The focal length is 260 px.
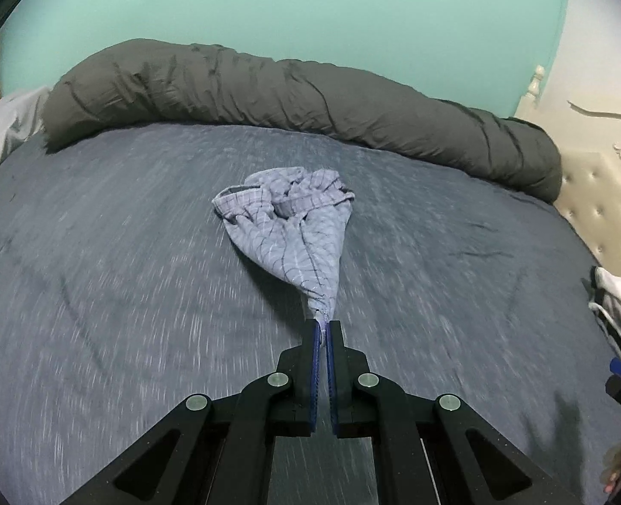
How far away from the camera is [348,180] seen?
48.0 cm

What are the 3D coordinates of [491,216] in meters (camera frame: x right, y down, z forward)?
(0.443, -0.090, 0.534)

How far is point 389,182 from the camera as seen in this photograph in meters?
0.52

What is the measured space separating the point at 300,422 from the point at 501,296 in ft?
1.38

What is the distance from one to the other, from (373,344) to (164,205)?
1.053ft

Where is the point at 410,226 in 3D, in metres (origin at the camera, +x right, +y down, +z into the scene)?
(0.168, -0.044, 0.419)

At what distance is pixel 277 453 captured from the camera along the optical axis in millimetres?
160

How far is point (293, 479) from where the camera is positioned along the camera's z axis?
146 mm

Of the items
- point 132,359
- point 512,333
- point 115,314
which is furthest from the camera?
point 512,333

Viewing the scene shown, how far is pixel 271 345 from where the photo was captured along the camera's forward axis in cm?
22.9

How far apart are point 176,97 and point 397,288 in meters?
0.59

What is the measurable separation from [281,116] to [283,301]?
1.521 feet

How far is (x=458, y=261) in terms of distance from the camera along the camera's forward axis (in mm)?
382

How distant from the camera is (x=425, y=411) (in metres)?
0.06

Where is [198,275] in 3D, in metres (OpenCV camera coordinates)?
(-0.119, 0.024, 0.263)

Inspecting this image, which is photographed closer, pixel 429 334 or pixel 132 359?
pixel 132 359

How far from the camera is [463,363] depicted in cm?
24.8

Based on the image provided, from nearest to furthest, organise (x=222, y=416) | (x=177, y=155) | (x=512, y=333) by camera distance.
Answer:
1. (x=222, y=416)
2. (x=512, y=333)
3. (x=177, y=155)

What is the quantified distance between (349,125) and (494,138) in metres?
0.49

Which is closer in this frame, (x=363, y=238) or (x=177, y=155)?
(x=363, y=238)

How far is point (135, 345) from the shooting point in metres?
0.19

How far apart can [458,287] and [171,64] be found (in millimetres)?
749

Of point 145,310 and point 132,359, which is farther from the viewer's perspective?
point 145,310
